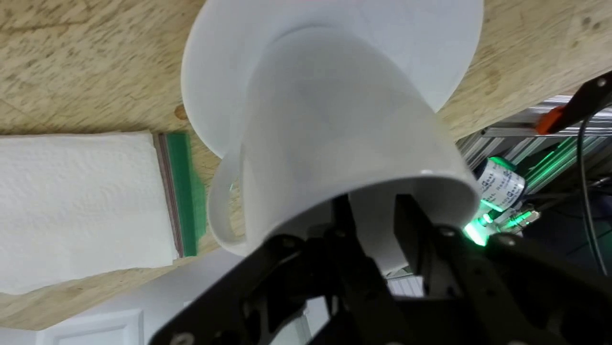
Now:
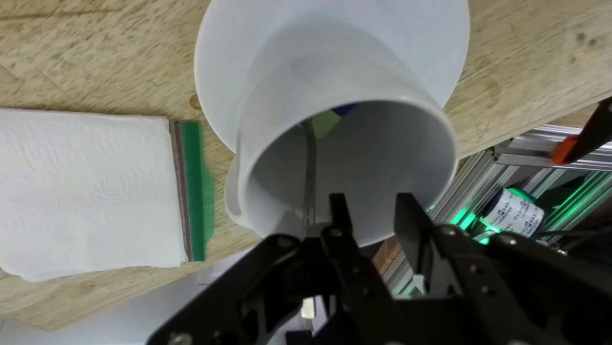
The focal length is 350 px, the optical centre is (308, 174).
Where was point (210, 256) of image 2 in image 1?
[202, 250]
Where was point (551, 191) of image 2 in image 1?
[530, 157]
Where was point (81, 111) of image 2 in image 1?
[49, 131]
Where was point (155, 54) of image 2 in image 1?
[132, 67]
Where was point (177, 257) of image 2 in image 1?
[168, 256]
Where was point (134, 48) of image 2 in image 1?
[106, 62]
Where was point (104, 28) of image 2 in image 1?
[68, 42]
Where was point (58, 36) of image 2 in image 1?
[11, 55]
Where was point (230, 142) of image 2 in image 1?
[219, 151]
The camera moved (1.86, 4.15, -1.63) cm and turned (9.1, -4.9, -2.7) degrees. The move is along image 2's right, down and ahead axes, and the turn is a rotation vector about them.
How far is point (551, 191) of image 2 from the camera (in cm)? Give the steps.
Match in image 1: (530, 157)
Lens distortion: small
Corrected for the turn = (530, 157) rotated by (-9.1, 4.9, 2.7) degrees = (576, 225)
Disparity in y = 225 - 191 = 34 px
Pixels from centre = 225 - 174 = 51 px
Depth = (focal length * move down - pixels from centre * move ahead) / disparity = (350 * 4.15 - 51 * (-1.63)) / 34 = (1452.5 - (-83.13)) / 34 = 1535.63 / 34 = 45.2 cm
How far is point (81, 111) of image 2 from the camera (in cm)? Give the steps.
Match in image 1: (49, 131)
Lens distortion: small
Corrected for the turn = (49, 131) rotated by (-9.1, 4.9, 2.7) degrees = (96, 177)
Disparity in y = 177 - 111 = 66 px
Pixels from centre = 177 - 174 = 3 px
Depth = (focal length * move down - pixels from centre * move ahead) / disparity = (350 * 4.15 - 3 * (-1.63)) / 66 = (1452.5 - (-4.89)) / 66 = 1457.39 / 66 = 22.1 cm
